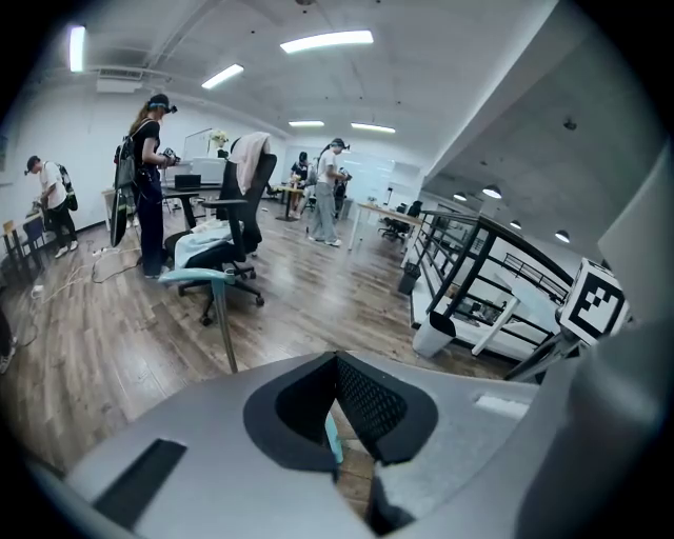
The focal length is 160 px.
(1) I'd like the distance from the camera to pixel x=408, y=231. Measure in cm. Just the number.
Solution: 378.9
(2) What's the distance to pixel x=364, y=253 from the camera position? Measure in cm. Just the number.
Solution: 261.8
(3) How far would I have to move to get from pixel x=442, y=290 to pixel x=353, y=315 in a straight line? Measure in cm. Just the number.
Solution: 76.9
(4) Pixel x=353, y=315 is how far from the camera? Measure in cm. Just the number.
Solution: 125.3
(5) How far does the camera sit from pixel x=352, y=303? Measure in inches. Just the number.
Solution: 54.1
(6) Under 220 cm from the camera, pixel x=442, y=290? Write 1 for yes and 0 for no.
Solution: 1
